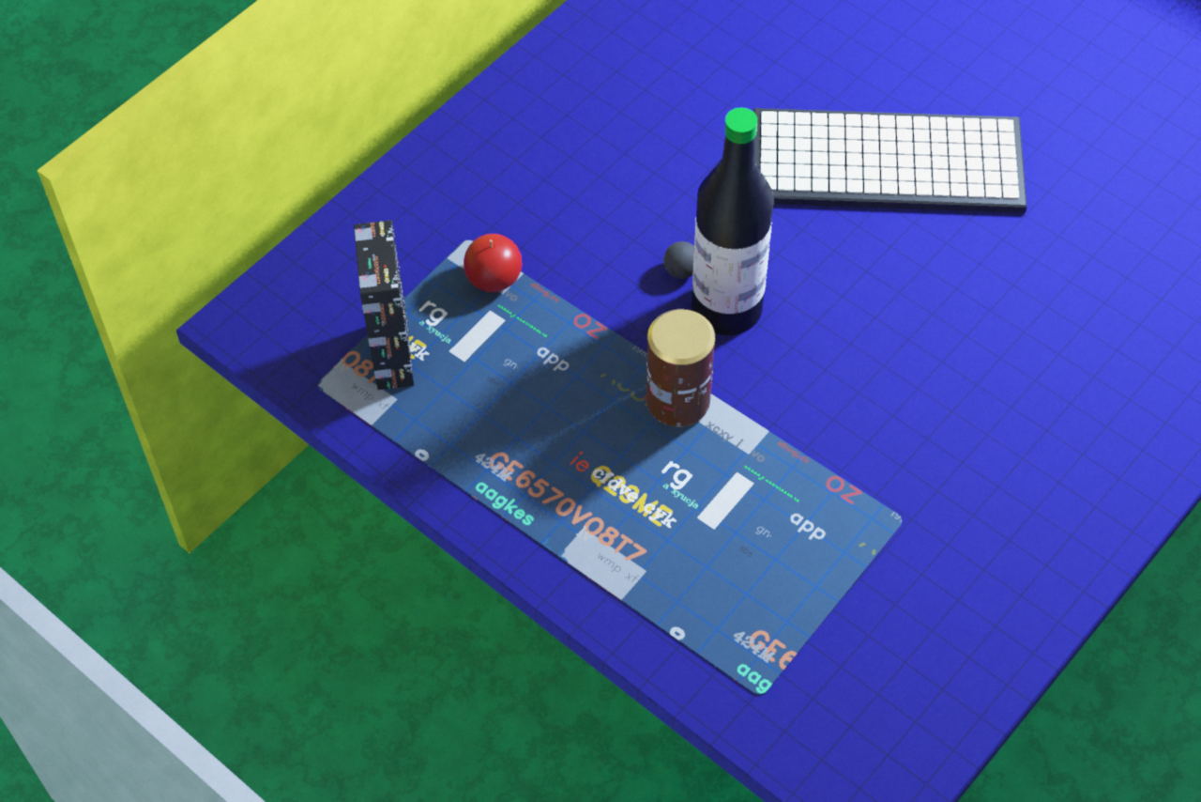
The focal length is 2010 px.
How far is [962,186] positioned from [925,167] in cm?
4.7

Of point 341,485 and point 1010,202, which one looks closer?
point 1010,202

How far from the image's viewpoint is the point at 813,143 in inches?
88.36

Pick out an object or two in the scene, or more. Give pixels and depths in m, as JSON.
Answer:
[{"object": "can", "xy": [679, 367], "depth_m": 1.964}, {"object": "bottle", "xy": [733, 233], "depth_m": 1.976}]

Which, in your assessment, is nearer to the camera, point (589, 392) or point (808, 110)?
point (589, 392)

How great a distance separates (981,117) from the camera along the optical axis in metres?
2.266

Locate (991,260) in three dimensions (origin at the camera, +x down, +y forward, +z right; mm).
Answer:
(-152, 2174, 424)

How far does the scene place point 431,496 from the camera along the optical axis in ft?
6.624

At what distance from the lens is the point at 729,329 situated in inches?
83.21

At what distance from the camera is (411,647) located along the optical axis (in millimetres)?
2639

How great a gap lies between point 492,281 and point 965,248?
518mm

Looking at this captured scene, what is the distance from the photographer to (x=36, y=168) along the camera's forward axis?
3.087m

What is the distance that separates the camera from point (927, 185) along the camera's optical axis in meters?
2.210

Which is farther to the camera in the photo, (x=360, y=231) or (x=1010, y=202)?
(x=1010, y=202)

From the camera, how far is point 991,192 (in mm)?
2204

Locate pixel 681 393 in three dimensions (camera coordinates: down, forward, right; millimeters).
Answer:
(-8, 2002, 81)

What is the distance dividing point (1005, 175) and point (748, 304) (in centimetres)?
35.5

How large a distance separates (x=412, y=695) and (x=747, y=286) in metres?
0.838
